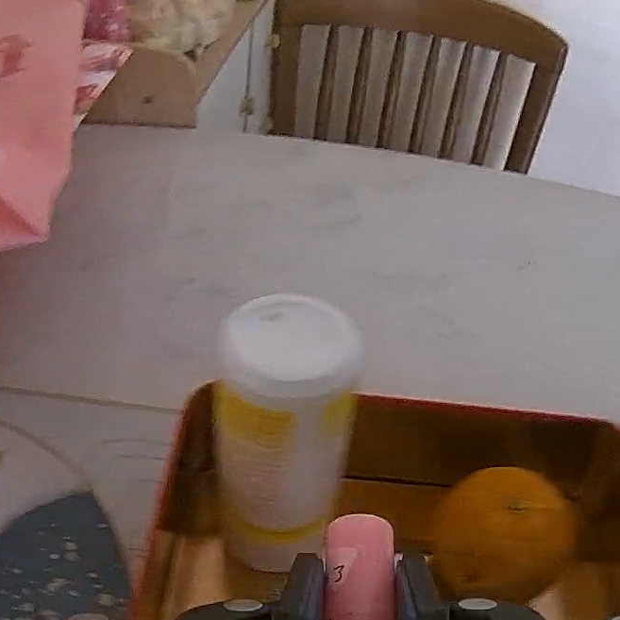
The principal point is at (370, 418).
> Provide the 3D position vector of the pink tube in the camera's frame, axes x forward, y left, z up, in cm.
[16.0, 0.0, -3.2]
